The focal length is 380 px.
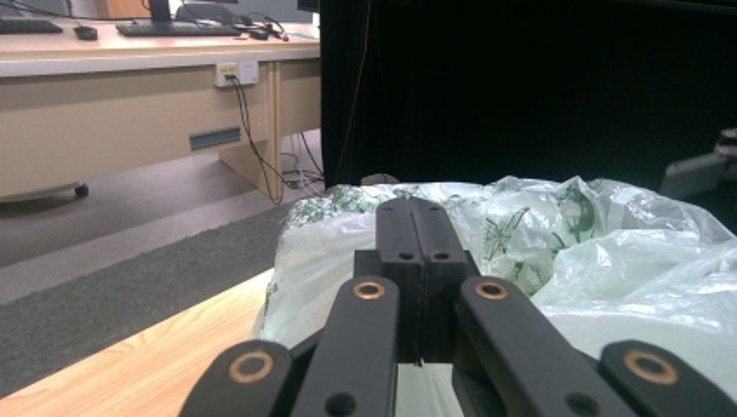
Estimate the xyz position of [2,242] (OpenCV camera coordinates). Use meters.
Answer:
(-1.375, 0.125, 1.408)

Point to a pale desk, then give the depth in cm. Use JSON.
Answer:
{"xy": [113, 131], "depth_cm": 126.0}

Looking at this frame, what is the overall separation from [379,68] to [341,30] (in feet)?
0.650

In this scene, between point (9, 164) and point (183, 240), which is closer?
point (9, 164)

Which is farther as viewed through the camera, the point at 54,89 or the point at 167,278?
the point at 167,278

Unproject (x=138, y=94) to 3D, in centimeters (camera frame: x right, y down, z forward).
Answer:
(-77.5, -38.4, 125.8)

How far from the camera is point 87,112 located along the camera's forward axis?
118.6cm

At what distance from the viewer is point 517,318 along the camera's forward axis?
65 millimetres

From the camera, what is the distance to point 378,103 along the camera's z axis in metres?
1.544

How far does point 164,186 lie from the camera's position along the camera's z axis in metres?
1.841

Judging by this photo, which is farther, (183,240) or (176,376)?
(183,240)

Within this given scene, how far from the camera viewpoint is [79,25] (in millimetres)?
1336

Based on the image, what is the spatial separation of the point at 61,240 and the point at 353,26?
4.531ft

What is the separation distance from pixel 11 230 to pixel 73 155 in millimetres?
566

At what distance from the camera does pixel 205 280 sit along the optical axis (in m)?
1.353

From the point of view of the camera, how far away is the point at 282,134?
1.731 metres

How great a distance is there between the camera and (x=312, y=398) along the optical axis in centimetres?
5.0

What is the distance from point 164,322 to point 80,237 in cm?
131.9
